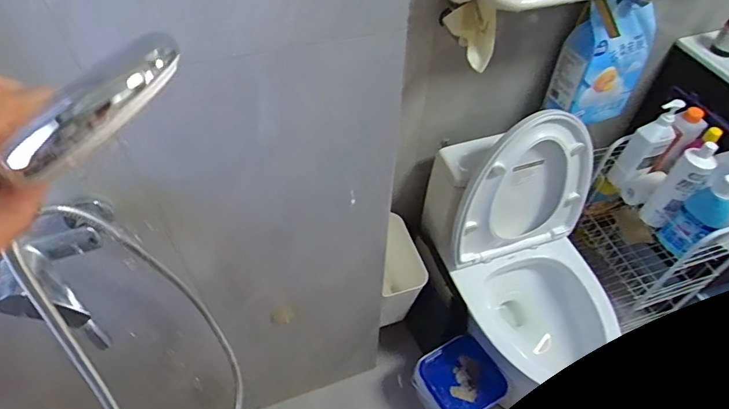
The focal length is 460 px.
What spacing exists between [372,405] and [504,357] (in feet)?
1.460

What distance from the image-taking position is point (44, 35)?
47.5 centimetres

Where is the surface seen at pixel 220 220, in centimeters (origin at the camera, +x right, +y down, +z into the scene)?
(-24.1, 2.7, 78.6)

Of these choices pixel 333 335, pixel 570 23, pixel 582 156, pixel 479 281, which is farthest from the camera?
pixel 479 281

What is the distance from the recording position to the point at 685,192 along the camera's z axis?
109.6cm

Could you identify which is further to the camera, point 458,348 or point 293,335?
point 458,348

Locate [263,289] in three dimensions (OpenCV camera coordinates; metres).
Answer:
(-0.209, 0.177, 0.964)

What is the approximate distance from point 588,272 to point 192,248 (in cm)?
102.2

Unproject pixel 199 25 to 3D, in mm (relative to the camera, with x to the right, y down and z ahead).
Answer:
(-181, -196, 519)

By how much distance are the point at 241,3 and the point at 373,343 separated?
1080 mm

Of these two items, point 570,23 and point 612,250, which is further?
point 612,250

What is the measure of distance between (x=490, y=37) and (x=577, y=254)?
26.67 inches

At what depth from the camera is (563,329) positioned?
133.3 cm

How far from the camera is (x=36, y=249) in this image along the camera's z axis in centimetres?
58.9

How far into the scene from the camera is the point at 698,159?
1.045 meters

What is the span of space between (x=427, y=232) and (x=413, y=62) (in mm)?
485

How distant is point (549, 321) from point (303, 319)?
0.733 meters

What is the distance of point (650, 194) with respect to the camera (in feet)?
3.994

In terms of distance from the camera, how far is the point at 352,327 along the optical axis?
1.268 metres

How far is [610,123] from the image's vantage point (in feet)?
3.906

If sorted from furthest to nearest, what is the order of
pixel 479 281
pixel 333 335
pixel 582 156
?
pixel 479 281 → pixel 333 335 → pixel 582 156

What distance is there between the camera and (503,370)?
4.033ft
